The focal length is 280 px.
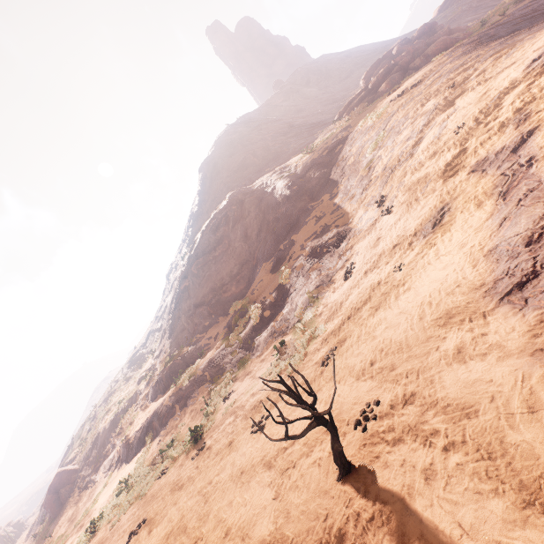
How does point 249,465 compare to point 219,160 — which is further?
point 219,160

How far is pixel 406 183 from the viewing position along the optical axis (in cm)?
1050

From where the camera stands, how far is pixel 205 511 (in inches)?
270

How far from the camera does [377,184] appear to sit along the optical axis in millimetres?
12625

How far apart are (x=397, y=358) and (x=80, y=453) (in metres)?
39.6

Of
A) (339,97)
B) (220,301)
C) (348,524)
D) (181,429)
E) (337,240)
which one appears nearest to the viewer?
(348,524)

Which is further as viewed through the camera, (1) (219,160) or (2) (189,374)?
(1) (219,160)

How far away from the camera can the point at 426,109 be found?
12.0 m

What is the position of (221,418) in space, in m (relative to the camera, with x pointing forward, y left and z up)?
(11.77, 2.09, -6.07)

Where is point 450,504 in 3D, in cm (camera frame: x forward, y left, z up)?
(302, -188, -245)

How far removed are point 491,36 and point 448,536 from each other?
767 inches

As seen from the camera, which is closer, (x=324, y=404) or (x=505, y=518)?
(x=505, y=518)

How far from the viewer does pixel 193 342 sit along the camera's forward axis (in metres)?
21.6

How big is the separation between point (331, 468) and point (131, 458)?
20.0m

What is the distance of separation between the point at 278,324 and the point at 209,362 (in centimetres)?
585

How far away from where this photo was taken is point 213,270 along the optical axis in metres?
24.7

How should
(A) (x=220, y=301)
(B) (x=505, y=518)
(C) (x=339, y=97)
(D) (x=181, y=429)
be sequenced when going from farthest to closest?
(C) (x=339, y=97), (A) (x=220, y=301), (D) (x=181, y=429), (B) (x=505, y=518)

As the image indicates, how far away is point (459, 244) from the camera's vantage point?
6.39 metres

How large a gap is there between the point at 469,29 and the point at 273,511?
36770 mm

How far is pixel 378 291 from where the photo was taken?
8269 mm

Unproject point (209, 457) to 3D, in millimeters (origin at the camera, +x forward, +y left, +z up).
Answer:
(9536, 2107, -6215)

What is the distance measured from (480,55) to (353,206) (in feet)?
25.7

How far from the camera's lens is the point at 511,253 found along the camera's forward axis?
4997 millimetres
